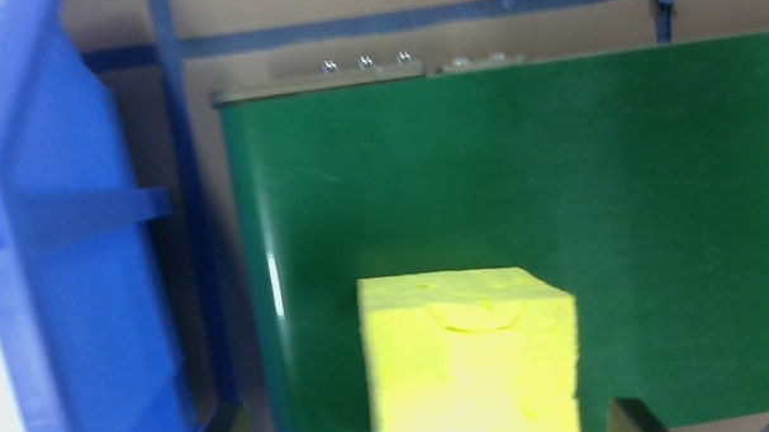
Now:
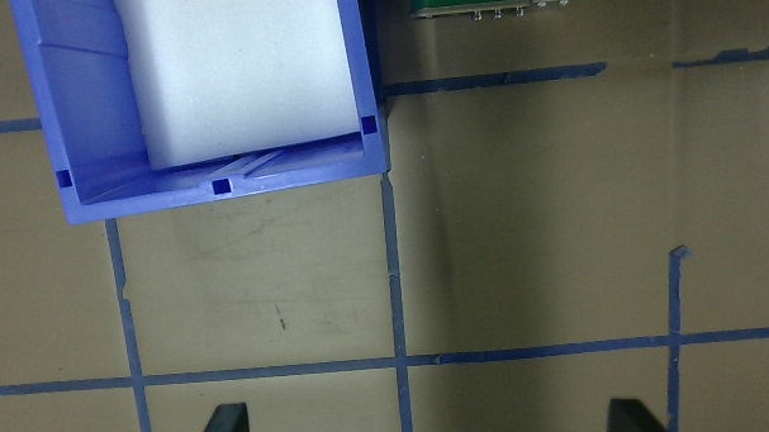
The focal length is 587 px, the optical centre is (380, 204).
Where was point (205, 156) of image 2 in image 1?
out of view
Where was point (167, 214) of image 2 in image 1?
out of view
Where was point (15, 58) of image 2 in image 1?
out of view
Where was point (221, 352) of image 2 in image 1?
out of view
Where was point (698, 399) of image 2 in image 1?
out of view
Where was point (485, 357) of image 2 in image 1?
out of view
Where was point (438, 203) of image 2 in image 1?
out of view
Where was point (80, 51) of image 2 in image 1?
out of view
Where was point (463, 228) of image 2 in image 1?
out of view
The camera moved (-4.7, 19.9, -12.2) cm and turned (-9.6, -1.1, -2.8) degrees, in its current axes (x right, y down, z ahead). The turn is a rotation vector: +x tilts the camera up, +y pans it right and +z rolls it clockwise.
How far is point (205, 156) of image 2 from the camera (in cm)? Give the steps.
Same point in image 1: out of view, so can't triangulate
Estimated depth ≈ 46.1 cm
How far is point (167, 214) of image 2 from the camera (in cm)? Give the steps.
Same point in image 1: out of view, so can't triangulate
Estimated depth ≈ 51.0 cm
